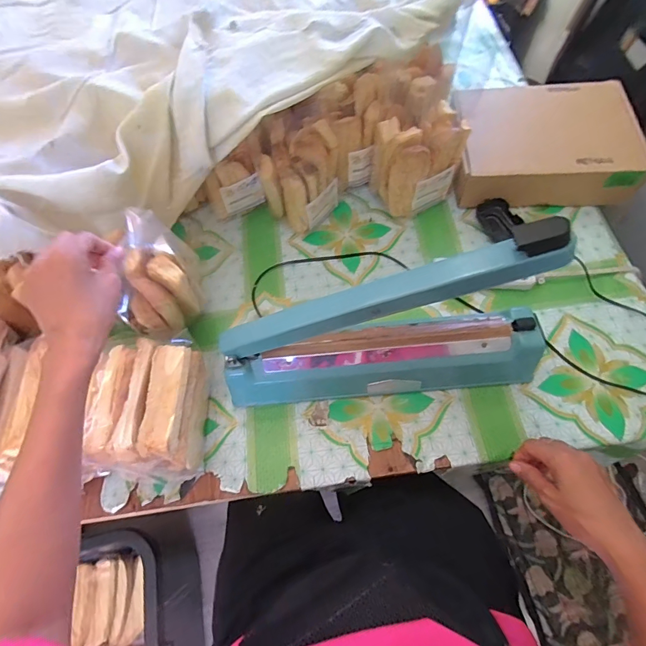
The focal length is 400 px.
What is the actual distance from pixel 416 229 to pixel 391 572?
1.606 ft

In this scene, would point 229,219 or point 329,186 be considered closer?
point 329,186

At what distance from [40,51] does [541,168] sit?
28.10 inches

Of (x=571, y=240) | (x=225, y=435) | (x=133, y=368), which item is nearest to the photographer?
(x=571, y=240)

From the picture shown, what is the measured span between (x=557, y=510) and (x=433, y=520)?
0.17 m

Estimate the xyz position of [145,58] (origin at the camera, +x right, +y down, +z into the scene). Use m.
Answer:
(-0.227, -0.338, 0.506)

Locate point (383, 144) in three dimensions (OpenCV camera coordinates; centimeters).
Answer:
(8.6, -25.2, 55.7)

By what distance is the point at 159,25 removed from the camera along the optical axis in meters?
0.53

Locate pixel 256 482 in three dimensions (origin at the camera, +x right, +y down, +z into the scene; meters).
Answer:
(-0.083, 0.198, 0.491)

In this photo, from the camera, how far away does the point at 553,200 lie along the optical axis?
0.65 m

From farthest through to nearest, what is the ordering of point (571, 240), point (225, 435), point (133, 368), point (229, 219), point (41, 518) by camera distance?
point (229, 219) → point (225, 435) → point (133, 368) → point (571, 240) → point (41, 518)

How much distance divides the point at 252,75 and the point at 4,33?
369 millimetres

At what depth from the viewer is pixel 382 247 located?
64.4 centimetres

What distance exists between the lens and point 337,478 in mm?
487

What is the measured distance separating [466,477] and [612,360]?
61.1cm

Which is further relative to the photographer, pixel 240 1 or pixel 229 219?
pixel 229 219

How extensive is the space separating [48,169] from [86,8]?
0.30 metres

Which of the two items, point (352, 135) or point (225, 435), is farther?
point (352, 135)

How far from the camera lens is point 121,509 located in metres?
0.49

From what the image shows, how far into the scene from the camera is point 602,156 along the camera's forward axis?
0.59m

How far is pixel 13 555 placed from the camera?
0.28 m

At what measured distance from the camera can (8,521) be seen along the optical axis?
0.28 metres

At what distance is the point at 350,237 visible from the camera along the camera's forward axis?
2.154 ft
